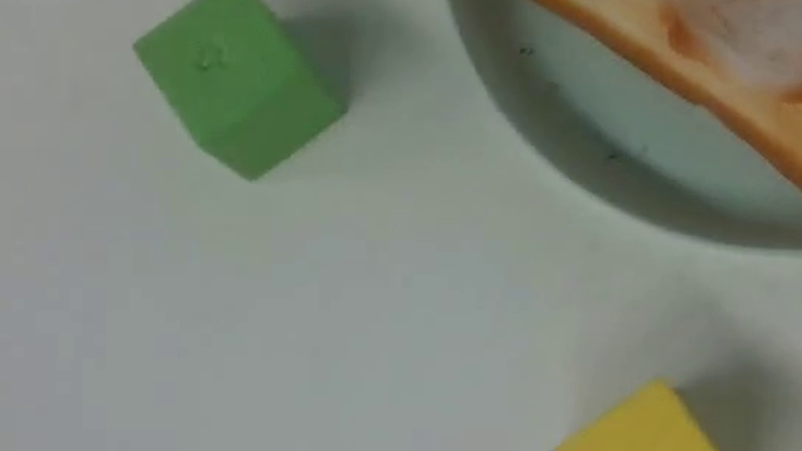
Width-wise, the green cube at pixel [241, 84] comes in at 5 centimetres.
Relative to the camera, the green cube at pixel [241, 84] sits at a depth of 34 centimetres.
